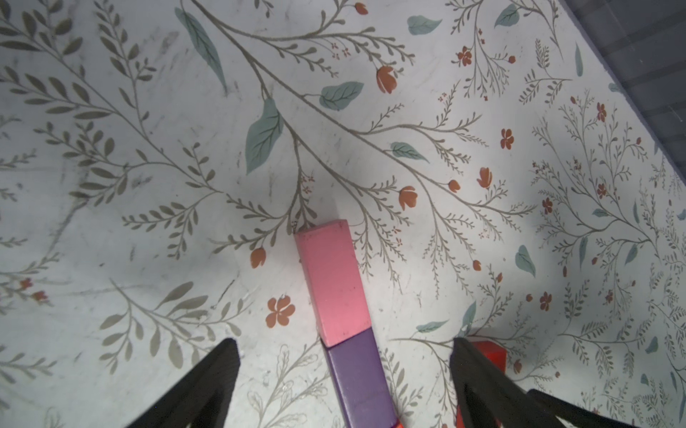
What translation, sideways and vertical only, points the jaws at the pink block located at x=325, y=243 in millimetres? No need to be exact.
left 9 mm, up 18 mm
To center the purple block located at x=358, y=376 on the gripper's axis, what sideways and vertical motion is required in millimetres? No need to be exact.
right 9 mm, down 49 mm
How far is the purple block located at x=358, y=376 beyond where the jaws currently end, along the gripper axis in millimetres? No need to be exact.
approximately 19 mm
